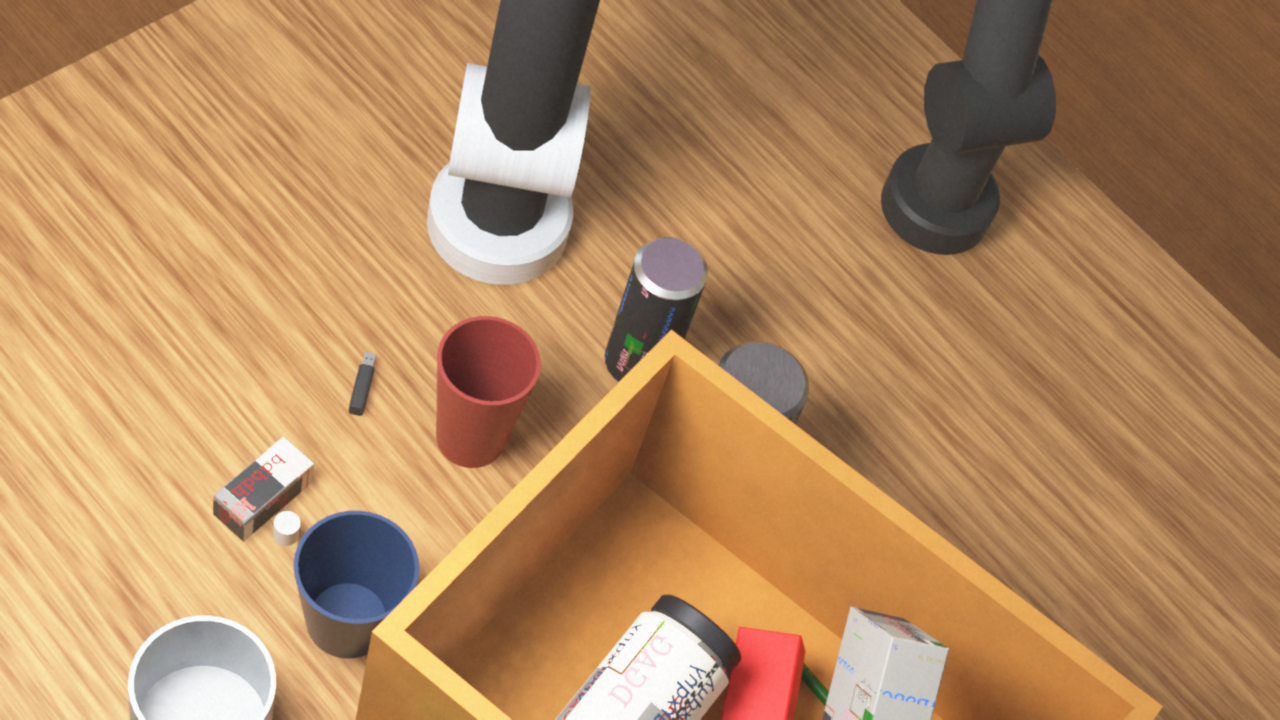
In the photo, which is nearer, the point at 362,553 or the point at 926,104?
the point at 362,553

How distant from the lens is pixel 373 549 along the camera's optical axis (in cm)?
148.1

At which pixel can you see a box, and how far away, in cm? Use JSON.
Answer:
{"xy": [263, 489], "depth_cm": 151.1}

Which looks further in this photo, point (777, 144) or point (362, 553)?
point (777, 144)

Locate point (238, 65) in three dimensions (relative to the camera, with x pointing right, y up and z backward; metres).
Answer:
(-0.317, 0.232, -1.734)

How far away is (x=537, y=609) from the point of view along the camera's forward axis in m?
1.53

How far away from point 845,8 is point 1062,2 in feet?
3.41

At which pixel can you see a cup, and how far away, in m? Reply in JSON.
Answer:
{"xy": [352, 578], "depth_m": 1.510}

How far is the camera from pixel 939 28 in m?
2.78

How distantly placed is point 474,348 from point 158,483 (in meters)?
0.24

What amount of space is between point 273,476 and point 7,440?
0.619 ft

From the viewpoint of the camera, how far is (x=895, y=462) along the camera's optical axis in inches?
65.05

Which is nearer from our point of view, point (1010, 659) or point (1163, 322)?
point (1010, 659)

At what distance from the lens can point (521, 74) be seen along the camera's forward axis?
1465mm

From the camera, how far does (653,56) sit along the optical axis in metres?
1.82

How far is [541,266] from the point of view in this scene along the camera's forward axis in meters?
1.67

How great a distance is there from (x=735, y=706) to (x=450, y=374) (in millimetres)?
308

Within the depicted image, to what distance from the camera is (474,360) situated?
155.8 cm

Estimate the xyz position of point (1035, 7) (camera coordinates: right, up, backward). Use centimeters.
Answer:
(28.4, 25.3, -157.8)
